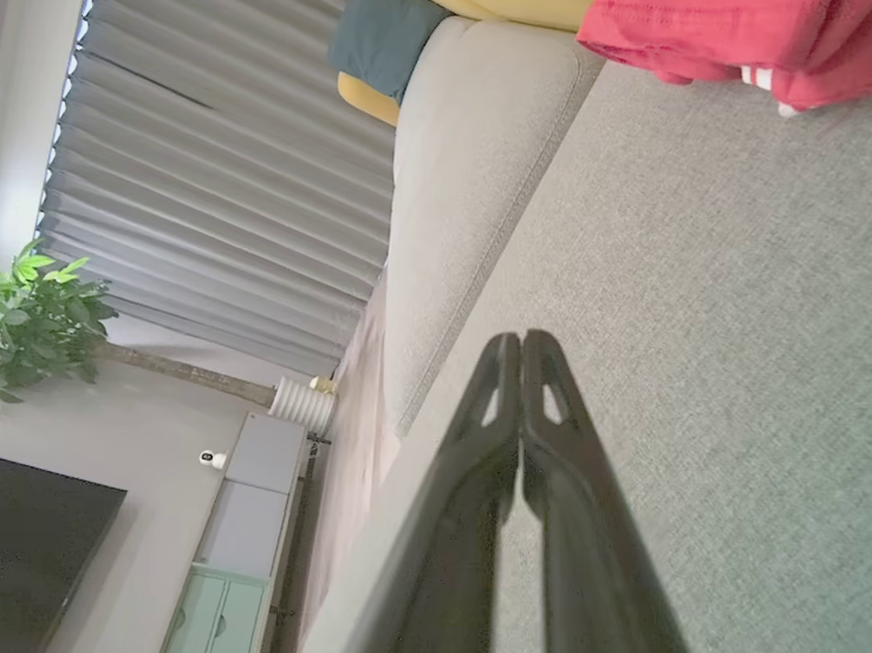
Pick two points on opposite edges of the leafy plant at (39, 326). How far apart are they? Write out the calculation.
Physical span ~ 64.2 cm
Endpoints: (8, 270), (68, 377)
Apparent span = sqrt((68 - 8)**2 + (377 - 270)**2) = 123 px
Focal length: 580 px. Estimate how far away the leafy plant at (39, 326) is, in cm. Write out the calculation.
Depth = focal length * physical span / apparent span = 580 * 64.2 / 123 = 302.7 cm
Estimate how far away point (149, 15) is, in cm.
316.3
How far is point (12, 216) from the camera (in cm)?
345.4
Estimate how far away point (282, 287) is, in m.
3.994
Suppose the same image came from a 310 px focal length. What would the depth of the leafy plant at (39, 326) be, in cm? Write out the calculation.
Depth = focal length * physical span / apparent span = 310 * 64.2 / 123 = 161.8 cm
